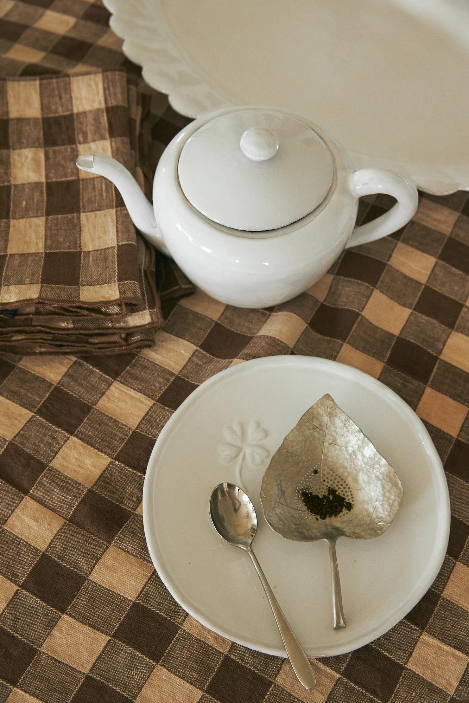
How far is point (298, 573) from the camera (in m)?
0.475
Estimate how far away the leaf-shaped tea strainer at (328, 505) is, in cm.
47.6
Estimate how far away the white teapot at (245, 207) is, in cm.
49.1
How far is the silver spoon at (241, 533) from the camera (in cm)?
47.3
